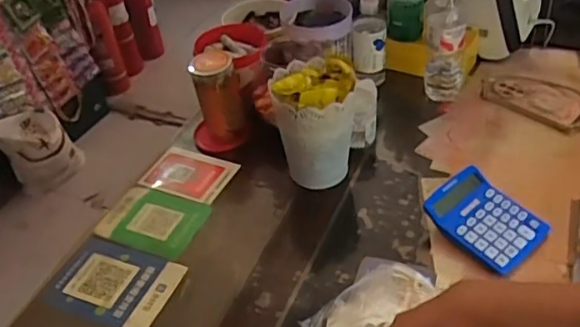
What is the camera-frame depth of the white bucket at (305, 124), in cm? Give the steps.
Edges: (308, 60), (330, 187)
Physical size parallel to the image plane ≈ 20.2 cm
Size in the image = sqrt((330 - 308)^2 + (187 - 60)^2) = 129 px
Focal length ≈ 600 px
Distance from the camera = focal length * physical size / size in the image = 600 * 20.2 / 129 = 94.0 cm
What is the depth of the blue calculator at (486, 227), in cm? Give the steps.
Edges: (439, 186), (528, 257)
Physical size parallel to the image plane ≈ 16.0 cm
Size in the image = sqrt((528 - 439)^2 + (257 - 186)^2) = 114 px
Distance from the camera = focal length * physical size / size in the image = 600 * 16.0 / 114 = 84.2 cm
